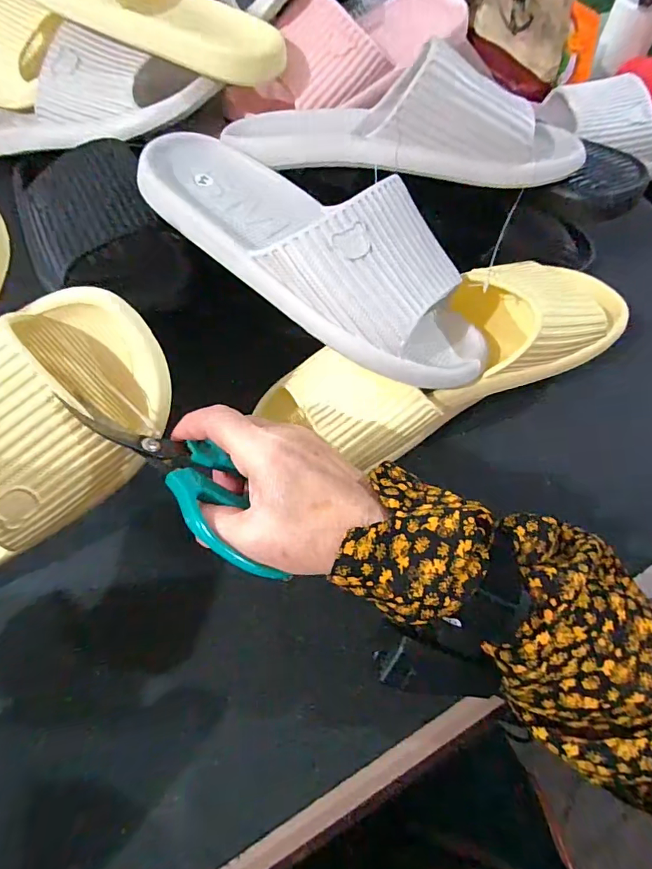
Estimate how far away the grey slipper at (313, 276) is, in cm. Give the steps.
Edge pixels: (166, 134), (479, 378)
Physical size across the view ≈ 27.4 cm
Size in pixels = √((479 − 166)² + (378 − 134)²) = 397 px
Focal length ≈ 460 px
Distance from the camera = focal length × physical size / size in pixels = 460 × 27.4 / 397 = 31.7 cm
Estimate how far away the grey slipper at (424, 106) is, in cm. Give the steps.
Edge pixels: (223, 129), (585, 158)
Physical size across the view ≈ 26.7 cm
Size in pixels = √((585 − 223)² + (158 − 129)²) = 363 px
Distance from the camera = focal length × physical size / size in pixels = 460 × 26.7 / 363 = 33.8 cm
